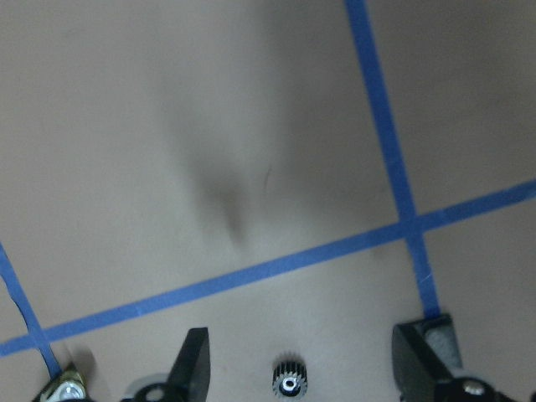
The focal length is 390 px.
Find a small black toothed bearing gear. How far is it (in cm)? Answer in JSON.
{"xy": [289, 383], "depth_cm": 25.6}
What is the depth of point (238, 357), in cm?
25.9
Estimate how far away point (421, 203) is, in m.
0.230
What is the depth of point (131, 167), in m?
0.240
